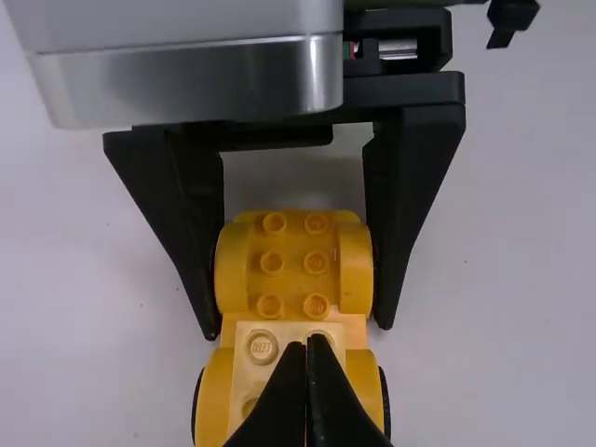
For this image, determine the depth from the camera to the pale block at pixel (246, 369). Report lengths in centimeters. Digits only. 10.8
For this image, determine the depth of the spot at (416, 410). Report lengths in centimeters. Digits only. 13.3
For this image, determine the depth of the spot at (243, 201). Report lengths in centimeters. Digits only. 17.3
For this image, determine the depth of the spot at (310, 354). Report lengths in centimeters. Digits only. 8.1
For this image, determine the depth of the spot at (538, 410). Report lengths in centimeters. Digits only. 13.2
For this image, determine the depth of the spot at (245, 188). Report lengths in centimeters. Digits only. 17.6
